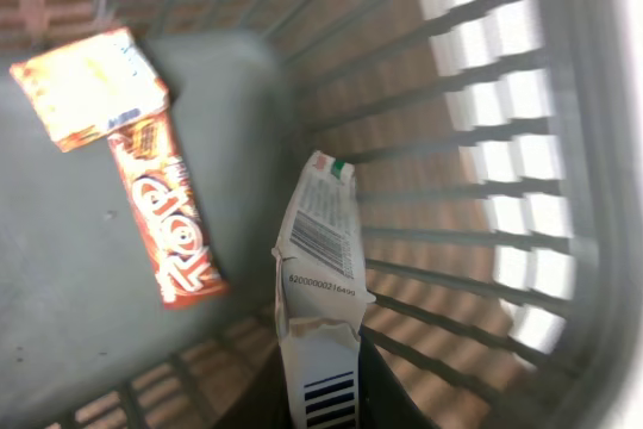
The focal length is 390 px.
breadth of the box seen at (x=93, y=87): 7 cm.
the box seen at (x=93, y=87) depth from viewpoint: 24 cm.
